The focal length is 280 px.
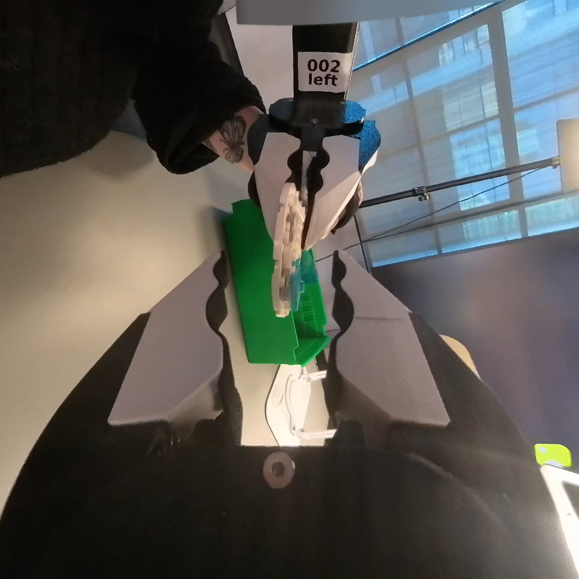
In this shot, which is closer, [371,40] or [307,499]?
[307,499]

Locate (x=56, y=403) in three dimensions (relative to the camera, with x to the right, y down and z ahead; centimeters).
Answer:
(-18.5, 8.9, 21.7)

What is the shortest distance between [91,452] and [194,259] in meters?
0.37

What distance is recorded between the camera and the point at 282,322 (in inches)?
17.74

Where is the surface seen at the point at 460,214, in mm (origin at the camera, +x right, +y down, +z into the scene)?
(1571, -704, 2590)

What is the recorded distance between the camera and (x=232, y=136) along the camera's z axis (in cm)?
27.1

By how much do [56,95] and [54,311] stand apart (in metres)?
0.16

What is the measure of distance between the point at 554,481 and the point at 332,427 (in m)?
0.83

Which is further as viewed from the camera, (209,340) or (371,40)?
(371,40)

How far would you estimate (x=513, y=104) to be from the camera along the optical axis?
2230mm

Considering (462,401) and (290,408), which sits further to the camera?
(290,408)

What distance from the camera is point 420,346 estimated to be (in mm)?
82

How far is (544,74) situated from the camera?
212.0 cm

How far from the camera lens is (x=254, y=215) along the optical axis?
0.46 metres

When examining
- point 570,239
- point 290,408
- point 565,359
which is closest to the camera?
point 290,408

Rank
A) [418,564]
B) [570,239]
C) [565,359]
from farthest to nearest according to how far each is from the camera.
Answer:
[565,359] > [570,239] > [418,564]

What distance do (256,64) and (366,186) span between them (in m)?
1.57

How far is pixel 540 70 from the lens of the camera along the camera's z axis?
2.12m

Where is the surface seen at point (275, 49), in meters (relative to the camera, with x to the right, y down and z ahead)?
(-0.143, -2.233, 2.464)

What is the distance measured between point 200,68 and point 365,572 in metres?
0.34

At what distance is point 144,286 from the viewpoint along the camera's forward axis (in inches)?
12.31

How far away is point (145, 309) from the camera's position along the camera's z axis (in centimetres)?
30.8
